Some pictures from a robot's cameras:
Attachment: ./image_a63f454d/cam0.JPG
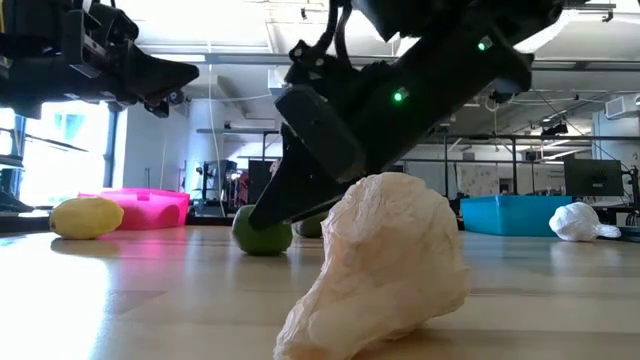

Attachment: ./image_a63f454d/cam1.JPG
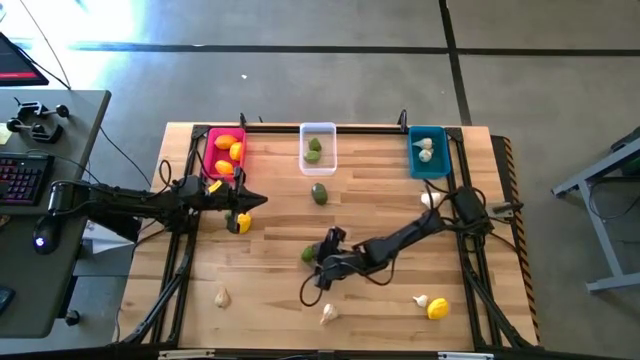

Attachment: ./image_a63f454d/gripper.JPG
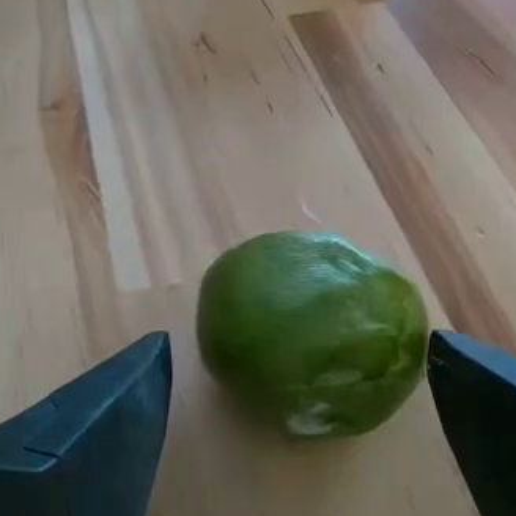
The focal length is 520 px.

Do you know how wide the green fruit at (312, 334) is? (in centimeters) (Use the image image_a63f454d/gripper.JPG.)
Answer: Roughly 5.0 cm
